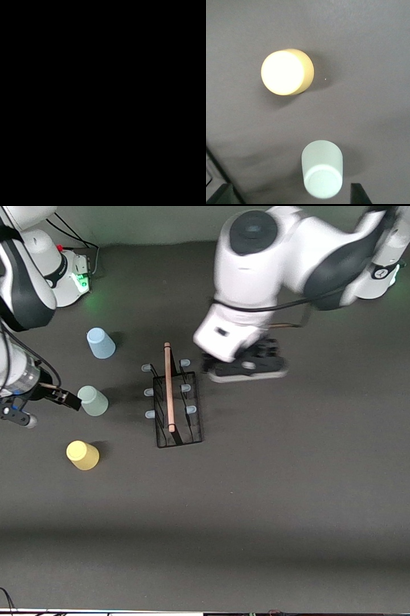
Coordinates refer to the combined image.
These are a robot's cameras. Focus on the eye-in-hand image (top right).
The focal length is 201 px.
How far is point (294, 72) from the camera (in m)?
0.258
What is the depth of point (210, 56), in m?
0.341
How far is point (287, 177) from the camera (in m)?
0.389
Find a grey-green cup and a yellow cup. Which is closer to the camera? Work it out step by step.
Grey-green cup: pixel (322, 168), depth ≈ 28.9 cm
Yellow cup: pixel (287, 72), depth ≈ 25.8 cm
Compare the depths: 25.8 < 28.9
Closer to the camera: yellow cup
